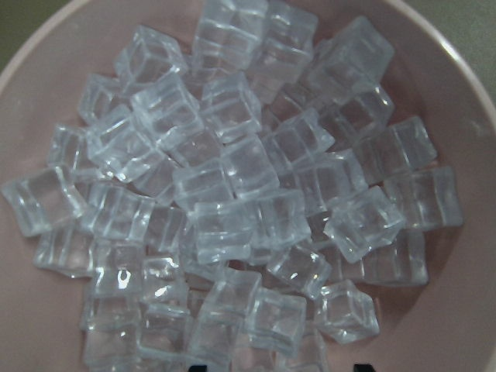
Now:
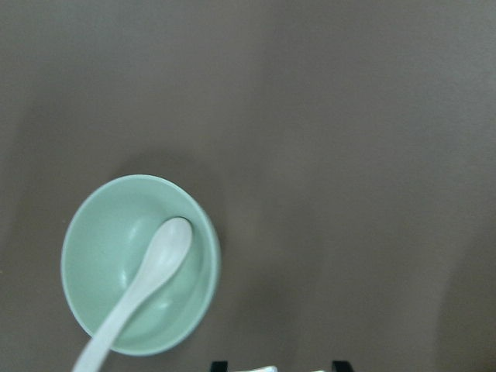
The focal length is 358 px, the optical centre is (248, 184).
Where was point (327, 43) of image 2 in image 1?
out of view
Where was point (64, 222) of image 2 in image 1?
out of view
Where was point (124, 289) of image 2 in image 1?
out of view
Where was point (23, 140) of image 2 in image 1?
out of view
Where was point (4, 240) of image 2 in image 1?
out of view
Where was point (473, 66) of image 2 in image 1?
out of view
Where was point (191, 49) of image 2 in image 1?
out of view
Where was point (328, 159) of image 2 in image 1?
out of view
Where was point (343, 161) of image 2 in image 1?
out of view
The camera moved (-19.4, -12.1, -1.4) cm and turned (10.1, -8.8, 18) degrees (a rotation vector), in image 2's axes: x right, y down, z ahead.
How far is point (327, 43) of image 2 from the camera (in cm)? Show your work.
Match in image 1: out of view, so can't triangulate
Depth by eye: about 31.5 cm
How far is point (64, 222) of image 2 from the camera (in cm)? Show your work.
Match in image 1: out of view, so can't triangulate
Depth by eye: about 36.4 cm
